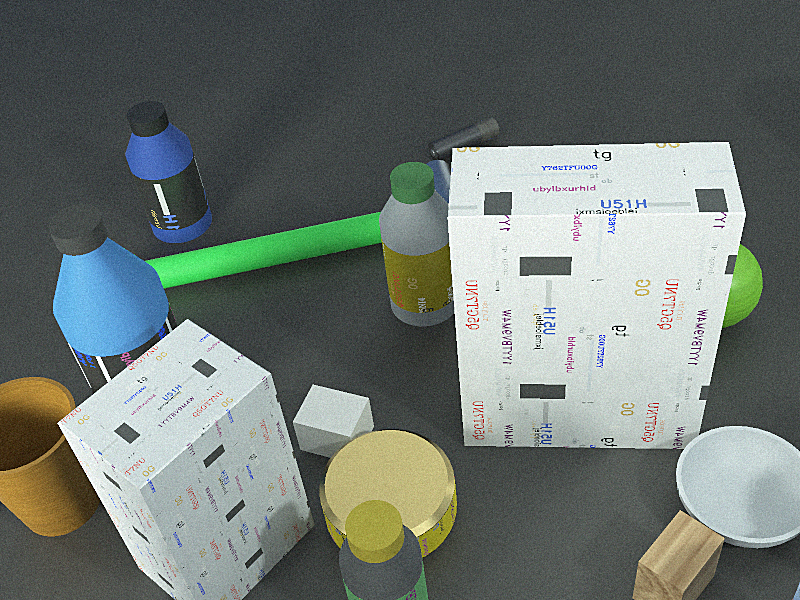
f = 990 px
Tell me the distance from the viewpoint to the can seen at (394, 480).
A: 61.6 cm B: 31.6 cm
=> A
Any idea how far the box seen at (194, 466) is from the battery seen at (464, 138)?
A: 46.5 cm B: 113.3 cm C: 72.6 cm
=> A
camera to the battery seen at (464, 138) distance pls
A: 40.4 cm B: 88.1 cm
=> B
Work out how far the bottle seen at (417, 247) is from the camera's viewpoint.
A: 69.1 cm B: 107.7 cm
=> A
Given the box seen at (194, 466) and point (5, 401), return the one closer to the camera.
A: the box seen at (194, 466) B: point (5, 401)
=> A
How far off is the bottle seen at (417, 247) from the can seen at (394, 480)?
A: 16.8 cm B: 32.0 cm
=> A
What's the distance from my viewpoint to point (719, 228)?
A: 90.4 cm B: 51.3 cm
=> B
